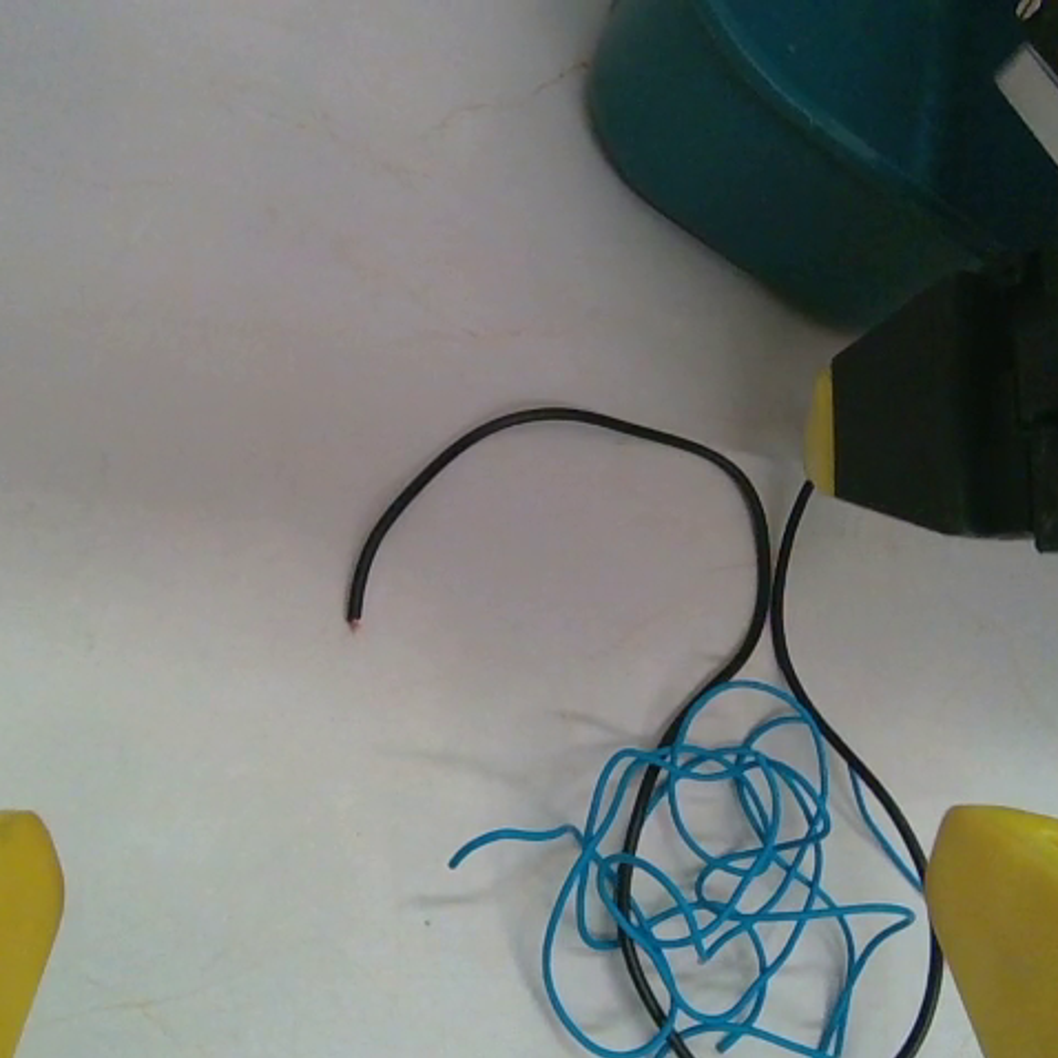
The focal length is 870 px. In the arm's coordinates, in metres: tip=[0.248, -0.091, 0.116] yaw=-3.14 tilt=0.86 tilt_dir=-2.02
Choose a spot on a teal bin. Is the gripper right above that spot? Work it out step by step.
Teal bin: at (837, 142)
Where the gripper would land: (272, 830)
Gap right in the picture ≈ 0.115 m
Gap up in the picture ≈ 0.161 m
Picture right, in the arm's axes = (cos(yaw), sin(yaw)) = (cos(-3.14), sin(-3.14)) = (-1.000, -0.002)
Picture up, in the arm's axes = (-sin(yaw), cos(yaw)) = (0.002, -1.000)
Move = gap right × picture right + gap up × picture up = 0.115 × (-1.000, -0.002) + 0.161 × (0.002, -1.000) = (-0.115, -0.161) m
Goal = tip + move = (0.248, -0.091) + (-0.115, -0.161) = (0.133, -0.252) m
Length of the move = √((-0.115)² + (-0.161)²) = 0.198 m
Lined up (within 0.02 m)? 0.198 ≥ 0.02, so no
